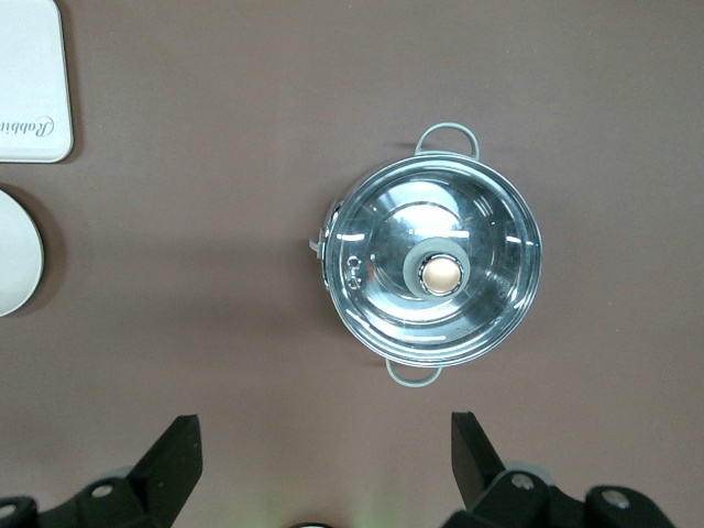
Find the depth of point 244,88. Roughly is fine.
The depth is 22 inches.
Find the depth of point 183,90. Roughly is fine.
The depth is 22 inches.
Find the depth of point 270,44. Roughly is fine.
The depth is 22 inches.
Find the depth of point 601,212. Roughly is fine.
The depth is 23 inches.
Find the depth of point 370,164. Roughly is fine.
The depth is 23 inches.
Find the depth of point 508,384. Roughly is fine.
The depth is 25 inches.
